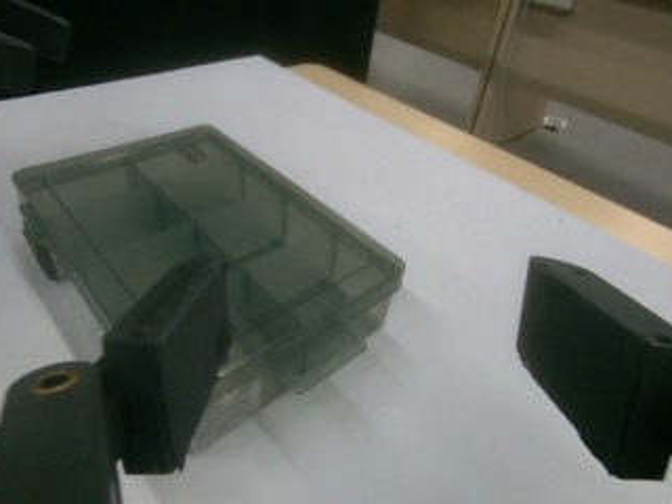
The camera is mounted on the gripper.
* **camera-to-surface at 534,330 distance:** 9.9 centimeters.
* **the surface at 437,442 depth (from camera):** 21.4 centimeters.
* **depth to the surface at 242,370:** 18.3 centimeters.
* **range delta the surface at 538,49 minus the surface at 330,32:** 39.4 centimeters.
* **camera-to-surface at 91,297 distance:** 20.6 centimeters.
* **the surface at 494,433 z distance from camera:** 22.0 centimeters.
